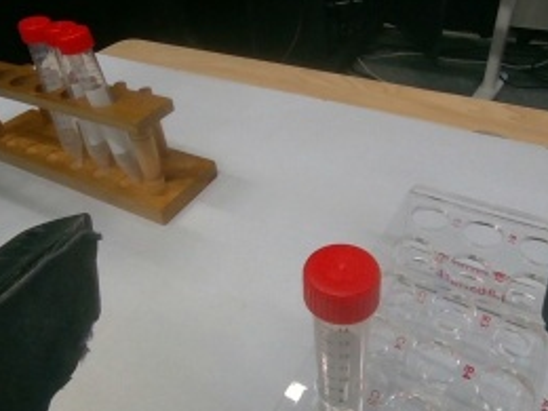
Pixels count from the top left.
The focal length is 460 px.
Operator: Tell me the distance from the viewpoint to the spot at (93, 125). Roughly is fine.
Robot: About 33 cm.
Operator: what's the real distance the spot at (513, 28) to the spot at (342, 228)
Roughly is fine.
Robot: About 203 cm.
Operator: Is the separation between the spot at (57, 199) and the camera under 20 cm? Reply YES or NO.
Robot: NO.
